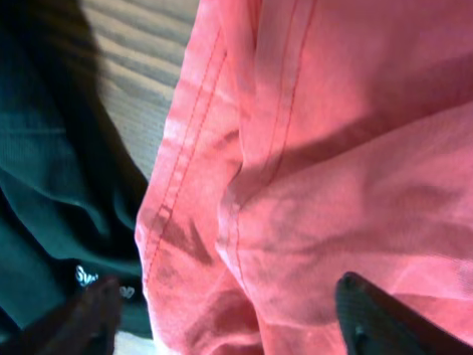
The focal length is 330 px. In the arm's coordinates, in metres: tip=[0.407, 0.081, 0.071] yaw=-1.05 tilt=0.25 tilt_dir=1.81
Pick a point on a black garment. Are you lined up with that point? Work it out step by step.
Black garment: pixel (22, 204)
Going straight down, the gripper lands at: (251, 221)
Offset right in the picture ~ -0.118 m
Offset up in the picture ~ -0.009 m (measured parallel to the ground, though from here the point appears above the landing spot)
Picture right, in the arm's axes = (cos(yaw), sin(yaw)) = (cos(-1.05), sin(-1.05)) = (0.498, -0.867)
Picture up, in the arm's axes = (-sin(yaw), cos(yaw)) = (0.867, 0.498)
Move = offset right * picture right + offset up * picture up = -0.118 * (0.498, -0.867) + (-0.009) * (0.867, 0.498) = (-0.067, 0.098) m
Goal = tip + move = (0.407, 0.081) + (-0.067, 0.098) = (0.340, 0.179) m
Length of the move = sqrt((-0.067)**2 + 0.098**2) = 0.119 m
Lined up (within 0.02 m)? 0.119 >= 0.02, so no
